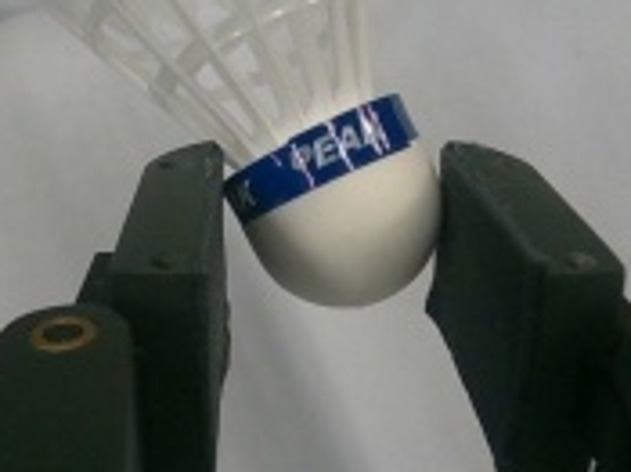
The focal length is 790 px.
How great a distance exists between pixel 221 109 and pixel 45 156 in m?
0.10

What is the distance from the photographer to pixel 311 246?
0.10 meters

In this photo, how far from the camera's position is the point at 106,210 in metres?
0.18

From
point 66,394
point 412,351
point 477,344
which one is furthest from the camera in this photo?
point 412,351

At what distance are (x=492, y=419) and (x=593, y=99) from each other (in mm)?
131

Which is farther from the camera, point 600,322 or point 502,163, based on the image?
point 502,163

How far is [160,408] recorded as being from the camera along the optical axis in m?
0.08

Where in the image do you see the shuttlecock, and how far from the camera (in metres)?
[308,66], 0.099 metres

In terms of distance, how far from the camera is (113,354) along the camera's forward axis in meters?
0.07

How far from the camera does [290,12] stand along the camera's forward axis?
0.324 ft

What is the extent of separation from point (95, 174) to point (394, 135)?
106 mm

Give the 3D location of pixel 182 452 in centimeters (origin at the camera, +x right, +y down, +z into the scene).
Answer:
(-1.4, 2.3, 8.2)

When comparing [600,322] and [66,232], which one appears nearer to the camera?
[600,322]

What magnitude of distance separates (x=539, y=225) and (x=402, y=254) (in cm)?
2.1

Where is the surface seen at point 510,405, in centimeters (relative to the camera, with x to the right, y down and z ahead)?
(2.0, 1.8, 8.4)

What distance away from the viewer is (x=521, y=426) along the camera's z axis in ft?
0.28

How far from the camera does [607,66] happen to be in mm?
202

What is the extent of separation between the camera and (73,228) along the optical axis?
0.18 m
